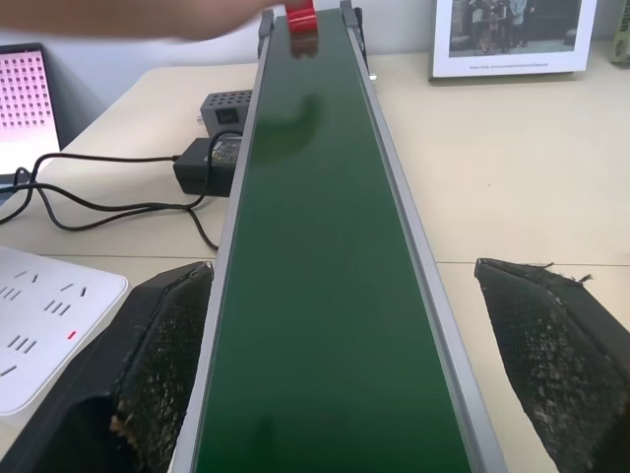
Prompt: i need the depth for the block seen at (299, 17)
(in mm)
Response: The block seen at (299, 17) appears at a camera distance of 470 mm.

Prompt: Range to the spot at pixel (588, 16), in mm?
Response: The spot at pixel (588, 16) has a depth from the camera of 416 mm.

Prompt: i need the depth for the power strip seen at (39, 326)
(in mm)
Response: The distance from the camera to the power strip seen at (39, 326) comes out to 235 mm.

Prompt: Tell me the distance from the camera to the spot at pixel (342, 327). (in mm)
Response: The photo places the spot at pixel (342, 327) at a depth of 149 mm.

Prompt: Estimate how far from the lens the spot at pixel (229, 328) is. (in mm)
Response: From where the picture was taken, the spot at pixel (229, 328) is about 155 mm away.

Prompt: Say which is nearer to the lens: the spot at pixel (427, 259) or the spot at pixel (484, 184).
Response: Between the spot at pixel (427, 259) and the spot at pixel (484, 184), the lens is nearest to the spot at pixel (427, 259).

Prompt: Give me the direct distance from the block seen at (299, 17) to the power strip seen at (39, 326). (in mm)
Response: The actual distance between the block seen at (299, 17) and the power strip seen at (39, 326) is close to 427 mm.

